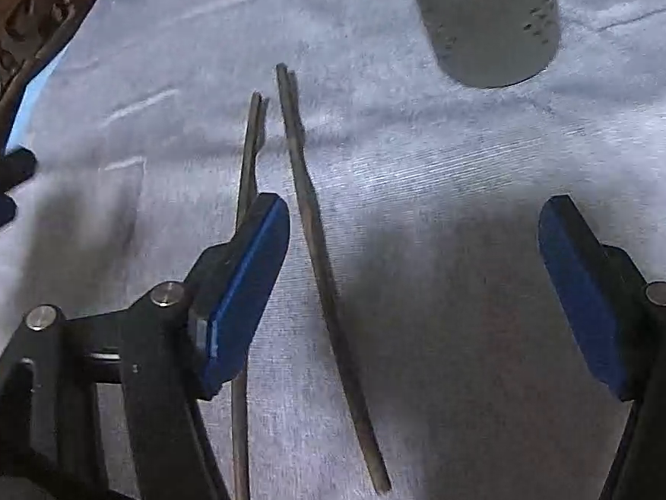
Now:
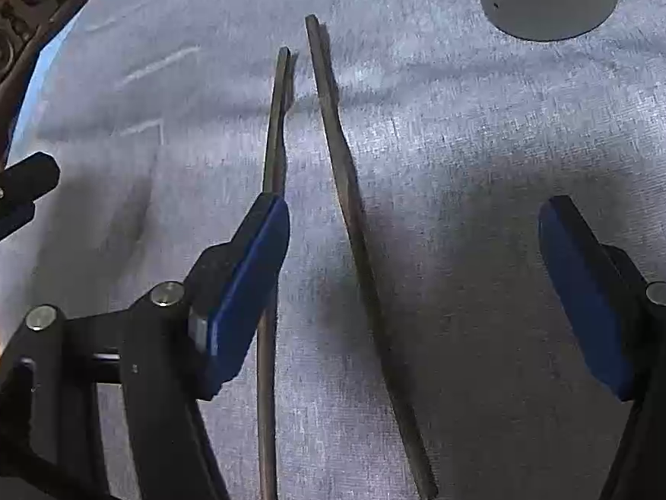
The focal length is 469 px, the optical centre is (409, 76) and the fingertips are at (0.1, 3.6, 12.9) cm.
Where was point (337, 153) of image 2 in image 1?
[303, 189]
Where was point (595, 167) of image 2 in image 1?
[530, 199]
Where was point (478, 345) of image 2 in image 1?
[426, 358]
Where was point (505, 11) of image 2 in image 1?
[453, 61]
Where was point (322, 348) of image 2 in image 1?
[289, 359]
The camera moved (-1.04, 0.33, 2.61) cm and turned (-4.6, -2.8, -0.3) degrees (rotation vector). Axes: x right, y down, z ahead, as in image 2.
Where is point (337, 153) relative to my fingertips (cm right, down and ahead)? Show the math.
In image 1: (303, 189)
Lens distortion: small
With the camera's turn undone = (303, 189) rotated by (4.6, 2.8, 0.3) degrees = (328, 148)
Disparity in x = 328 - 337 = -9 px, too small to triangulate
Estimated depth ~ 21.1 cm
Right of the camera = (x - centre x) * depth / focal length = (337 - 409) * 21.1 / 469 = -3.2 cm
Down from the camera = (y - centre y) * depth / focal length = (153 - 76) * 21.1 / 469 = 3.5 cm
From the fingertips = (right, down, depth) - fingertips = (-3.2, 3.5, 21.1) - (0.1, 3.6, 12.9) = (-3.3, -0.1, 8.2) cm
Would closing now pinch that exact spot? no
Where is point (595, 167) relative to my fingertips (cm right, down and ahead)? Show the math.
In image 1: (530, 199)
Lens distortion: too large to triangulate
Estimated depth ~ 17.0 cm
Right of the camera ~ 7.3 cm
Down from the camera ~ 3.5 cm
From the fingertips = (right, down, depth) - fingertips = (7.3, 3.5, 17.0) - (0.1, 3.6, 12.9) = (7.2, -0.1, 4.1) cm
Would closing now pinch that exact spot? no
